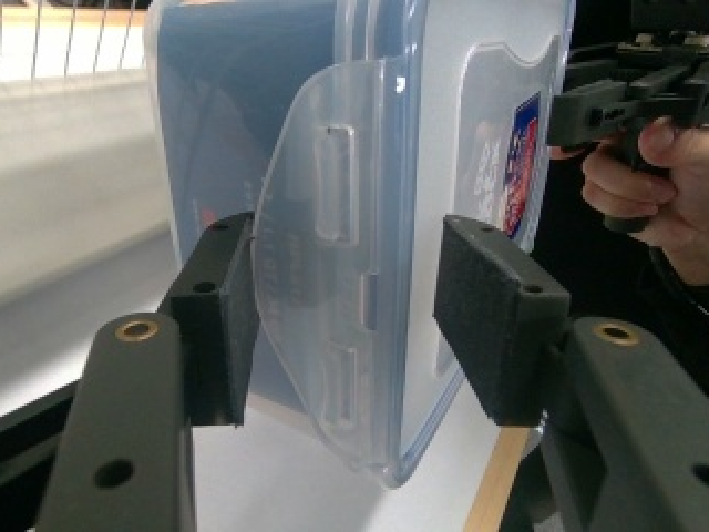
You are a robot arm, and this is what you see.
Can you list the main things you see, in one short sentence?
I see a clear plastic container with a labelled lid, my two gripper jaws, a person's hand holding a dark device, and a pale surface.
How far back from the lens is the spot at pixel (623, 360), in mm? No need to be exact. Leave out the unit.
71
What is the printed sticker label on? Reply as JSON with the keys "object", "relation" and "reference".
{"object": "printed sticker label", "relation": "on", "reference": "lid of the plastic container"}
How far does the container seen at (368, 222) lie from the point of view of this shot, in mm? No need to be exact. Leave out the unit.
113
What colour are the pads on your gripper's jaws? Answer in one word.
Black
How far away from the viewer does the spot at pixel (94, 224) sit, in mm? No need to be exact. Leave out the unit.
274
